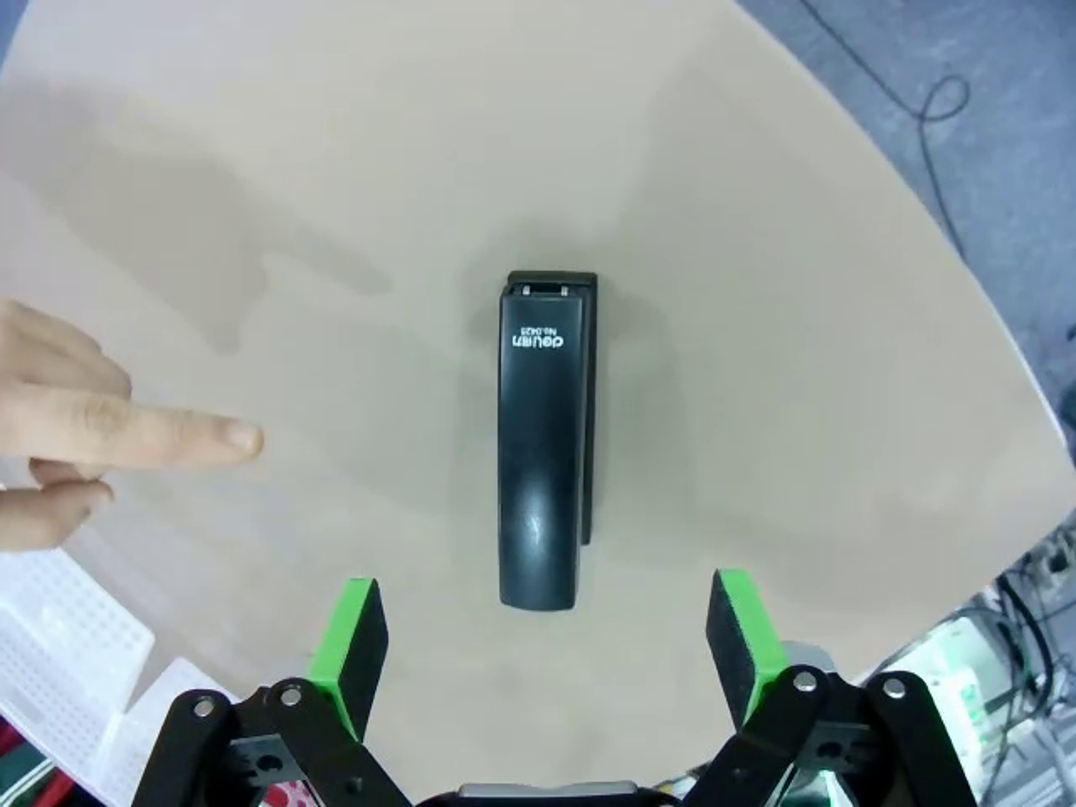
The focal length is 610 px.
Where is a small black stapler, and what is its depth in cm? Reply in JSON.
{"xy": [547, 444], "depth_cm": 20.2}
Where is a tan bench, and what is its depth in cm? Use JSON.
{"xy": [338, 170], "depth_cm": 21.2}
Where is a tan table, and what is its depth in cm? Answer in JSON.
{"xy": [809, 253], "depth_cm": 20.3}
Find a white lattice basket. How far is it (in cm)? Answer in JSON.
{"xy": [59, 675], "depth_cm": 45.8}
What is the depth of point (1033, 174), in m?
0.852
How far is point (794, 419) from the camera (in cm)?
23.2
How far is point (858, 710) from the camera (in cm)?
8.7
